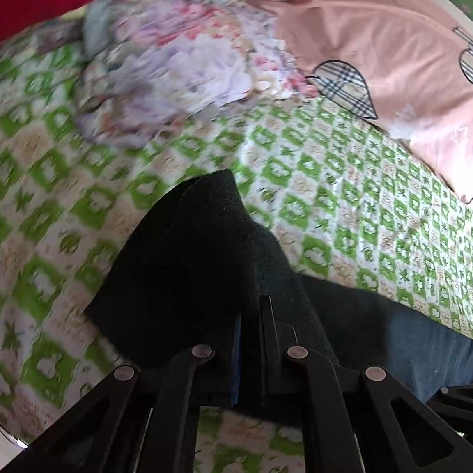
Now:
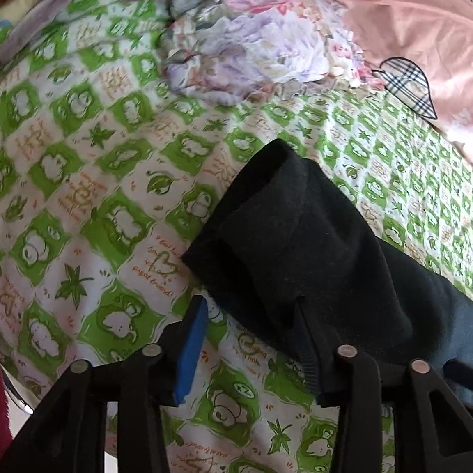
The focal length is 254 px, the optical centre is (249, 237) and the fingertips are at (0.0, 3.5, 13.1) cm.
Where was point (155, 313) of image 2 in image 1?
[72, 358]
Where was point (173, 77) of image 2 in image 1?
[84, 128]
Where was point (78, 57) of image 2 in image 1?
out of view
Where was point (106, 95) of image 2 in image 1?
[24, 160]
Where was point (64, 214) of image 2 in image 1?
[0, 277]
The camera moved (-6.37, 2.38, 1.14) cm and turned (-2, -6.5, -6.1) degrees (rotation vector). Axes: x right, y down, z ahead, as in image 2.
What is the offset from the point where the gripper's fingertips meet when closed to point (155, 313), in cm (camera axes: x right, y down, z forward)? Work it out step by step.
Match in image 1: (72, 358)
Lens distortion: too large to triangulate
Depth ≈ 13.9 cm
Right of the camera ≈ -5.6 cm
Down from the camera ≈ 4.6 cm
From the fingertips = (right, down, depth) - fingertips = (-5.6, 4.6, 13.9) - (0.0, 3.5, 13.1) = (-5.6, 1.1, 0.8) cm
Would closing now pinch that exact spot? no
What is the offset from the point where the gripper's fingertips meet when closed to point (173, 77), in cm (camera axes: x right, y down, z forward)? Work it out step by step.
Match in image 1: (84, 128)
Lens distortion: too large to triangulate
Depth ≈ 22.8 cm
Right of the camera ≈ -8.3 cm
Down from the camera ≈ -17.4 cm
From the fingertips = (right, down, depth) - fingertips = (-8.3, -17.4, 22.8) - (0.0, 3.5, 13.1) = (-8.3, -20.9, 9.7) cm
Would closing now pinch that exact spot? no
